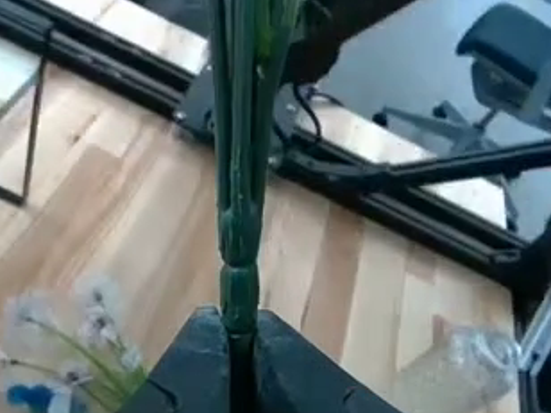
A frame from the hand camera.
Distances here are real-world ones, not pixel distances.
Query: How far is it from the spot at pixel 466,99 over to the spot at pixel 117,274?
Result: About 270 cm, straight-line.
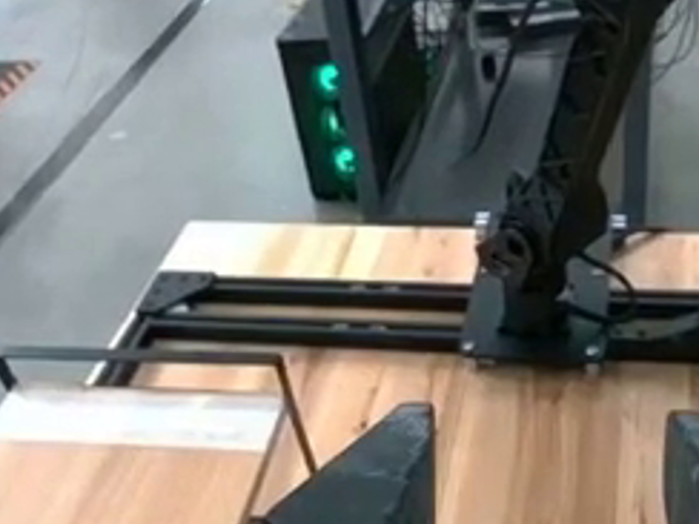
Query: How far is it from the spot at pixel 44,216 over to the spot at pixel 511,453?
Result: About 226 cm, straight-line.
